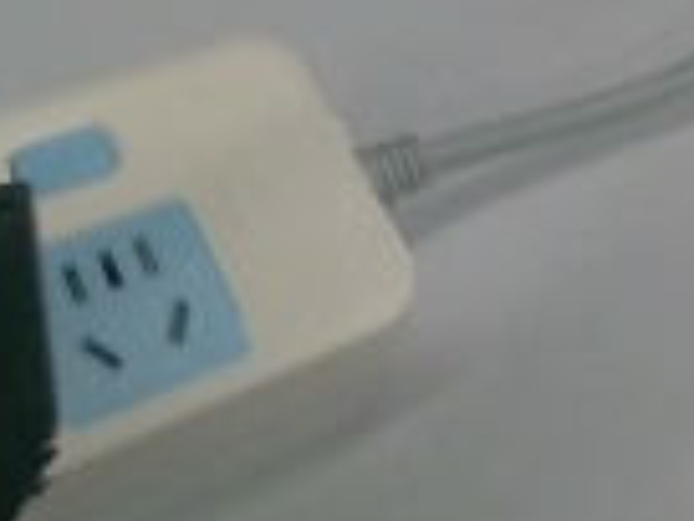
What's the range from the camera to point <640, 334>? 0.234 metres
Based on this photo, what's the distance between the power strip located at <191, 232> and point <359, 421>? 0.051 metres
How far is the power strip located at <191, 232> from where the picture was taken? 0.204 metres
